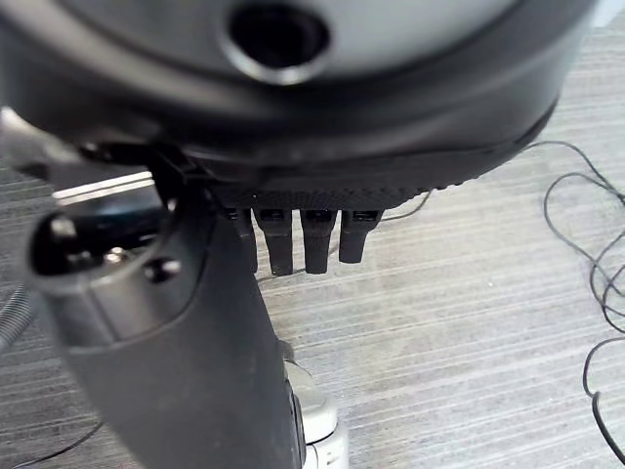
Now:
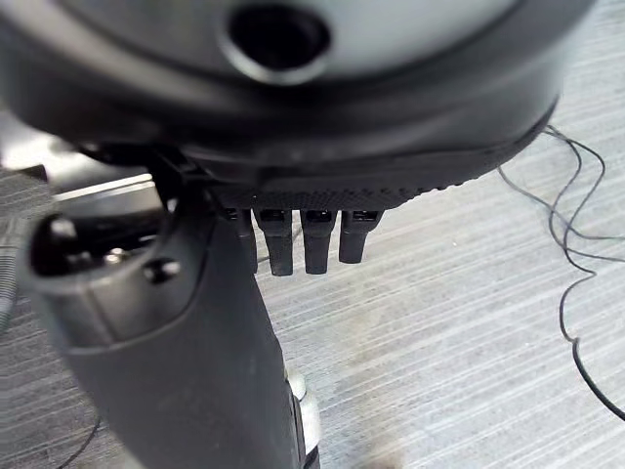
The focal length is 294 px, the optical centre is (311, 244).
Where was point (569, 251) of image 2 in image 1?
[607, 309]
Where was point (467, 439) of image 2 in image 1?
out of view
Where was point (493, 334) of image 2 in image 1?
[518, 384]
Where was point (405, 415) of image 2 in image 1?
[415, 453]
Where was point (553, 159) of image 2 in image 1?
[602, 212]
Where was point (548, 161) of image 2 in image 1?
[597, 214]
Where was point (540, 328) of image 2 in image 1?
[566, 385]
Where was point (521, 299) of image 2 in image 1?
[552, 352]
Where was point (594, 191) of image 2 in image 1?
out of view
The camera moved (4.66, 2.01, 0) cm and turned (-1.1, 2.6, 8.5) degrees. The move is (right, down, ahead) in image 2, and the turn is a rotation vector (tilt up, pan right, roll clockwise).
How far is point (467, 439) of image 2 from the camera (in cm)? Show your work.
Match in image 1: out of view, so can't triangulate
Estimated depth ≈ 61.5 cm
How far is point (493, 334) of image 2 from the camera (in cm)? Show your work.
Match in image 1: (518, 384)
Lens distortion: small
Corrected for the turn = (518, 384) rotated by (1.1, -2.6, -8.5) degrees = (514, 343)
Parallax in x = 514 - 493 = 21 px
Pixels from centre = 514 - 311 = 203 px
Depth = (focal length * move right - pixels from centre * move ahead) / parallax = (294 * 4.66 - 203 * 0) / 21 = (1370.04 - 0) / 21 = 1370.04 / 21 = 65.2 cm
